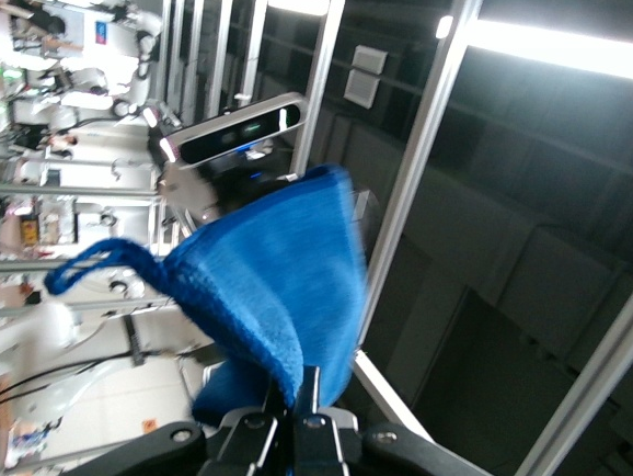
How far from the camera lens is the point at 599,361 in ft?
2.271

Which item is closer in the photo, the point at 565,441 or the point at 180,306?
the point at 180,306

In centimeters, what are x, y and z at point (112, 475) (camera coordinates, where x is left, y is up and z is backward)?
(4.6, -5.3, -9.4)

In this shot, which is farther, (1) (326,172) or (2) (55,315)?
(2) (55,315)

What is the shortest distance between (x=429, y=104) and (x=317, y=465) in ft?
3.247

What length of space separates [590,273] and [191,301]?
2.445 metres

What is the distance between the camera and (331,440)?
107 millimetres

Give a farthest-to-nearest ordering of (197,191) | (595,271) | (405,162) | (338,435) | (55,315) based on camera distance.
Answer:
(595,271), (405,162), (55,315), (197,191), (338,435)

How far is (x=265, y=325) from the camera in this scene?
0.136 metres

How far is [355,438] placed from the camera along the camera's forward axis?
0.380ft

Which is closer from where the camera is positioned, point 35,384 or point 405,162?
point 35,384

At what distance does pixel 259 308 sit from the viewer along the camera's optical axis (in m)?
0.139

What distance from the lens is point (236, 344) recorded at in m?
0.130

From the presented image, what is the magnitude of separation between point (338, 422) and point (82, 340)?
88.6cm

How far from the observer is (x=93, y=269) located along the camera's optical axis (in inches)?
5.63

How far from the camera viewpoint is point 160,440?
107 mm

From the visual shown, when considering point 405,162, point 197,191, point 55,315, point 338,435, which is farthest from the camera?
point 405,162

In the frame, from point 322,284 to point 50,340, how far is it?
2.945 ft

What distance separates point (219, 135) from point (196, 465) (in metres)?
0.286

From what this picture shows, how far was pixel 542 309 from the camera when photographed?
2.346m

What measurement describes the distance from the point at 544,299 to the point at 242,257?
2569 millimetres

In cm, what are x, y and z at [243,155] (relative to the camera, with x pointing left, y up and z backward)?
(6.4, 7.3, -37.7)

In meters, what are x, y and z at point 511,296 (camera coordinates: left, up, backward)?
(-1.175, -0.353, -2.519)
